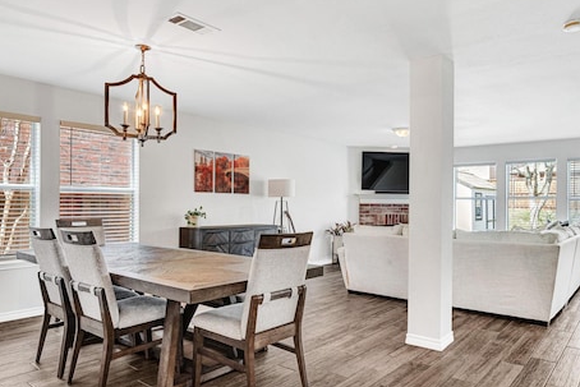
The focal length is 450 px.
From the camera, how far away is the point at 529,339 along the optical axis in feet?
12.2

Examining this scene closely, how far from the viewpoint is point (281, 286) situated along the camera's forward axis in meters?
2.61

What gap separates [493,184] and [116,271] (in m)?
7.58

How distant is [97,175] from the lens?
5.33m

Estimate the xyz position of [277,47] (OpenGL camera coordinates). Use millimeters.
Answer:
(-88, 1139, -3608)

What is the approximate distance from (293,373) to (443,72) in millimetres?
2592

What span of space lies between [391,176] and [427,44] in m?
5.76

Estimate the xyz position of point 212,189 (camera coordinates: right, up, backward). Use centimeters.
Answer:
(-106, 5, -643)

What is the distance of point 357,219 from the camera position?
29.9ft

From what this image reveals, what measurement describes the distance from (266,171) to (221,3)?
14.6ft

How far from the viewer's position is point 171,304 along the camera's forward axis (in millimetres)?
2829

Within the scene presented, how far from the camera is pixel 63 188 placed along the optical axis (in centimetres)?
505

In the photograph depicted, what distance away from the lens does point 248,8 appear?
115 inches

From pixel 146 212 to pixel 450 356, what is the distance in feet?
12.8

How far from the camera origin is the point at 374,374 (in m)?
3.04

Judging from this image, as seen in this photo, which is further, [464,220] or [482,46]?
[464,220]

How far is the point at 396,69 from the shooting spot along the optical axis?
4.07 metres

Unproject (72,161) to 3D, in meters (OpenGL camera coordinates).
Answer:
(-2.34, 0.34, -5.13)

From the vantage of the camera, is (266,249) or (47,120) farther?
(47,120)

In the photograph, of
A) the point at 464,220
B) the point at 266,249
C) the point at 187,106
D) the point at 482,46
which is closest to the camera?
the point at 266,249

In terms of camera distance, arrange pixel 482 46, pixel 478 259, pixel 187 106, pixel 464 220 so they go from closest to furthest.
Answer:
pixel 482 46, pixel 478 259, pixel 187 106, pixel 464 220

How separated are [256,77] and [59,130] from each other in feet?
7.33

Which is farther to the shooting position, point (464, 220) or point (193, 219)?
point (464, 220)
